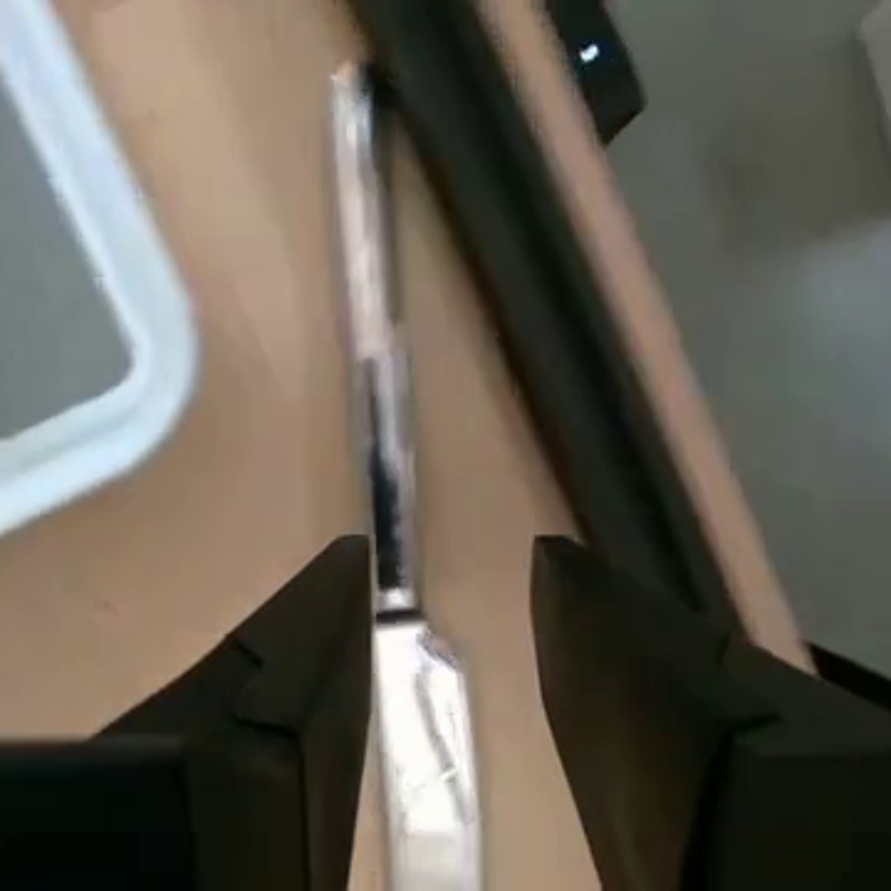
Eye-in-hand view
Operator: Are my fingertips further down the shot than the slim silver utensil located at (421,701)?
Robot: No.
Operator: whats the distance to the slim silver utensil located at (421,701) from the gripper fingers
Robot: 7.3 cm.
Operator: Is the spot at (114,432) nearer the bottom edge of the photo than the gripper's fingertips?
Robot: No.
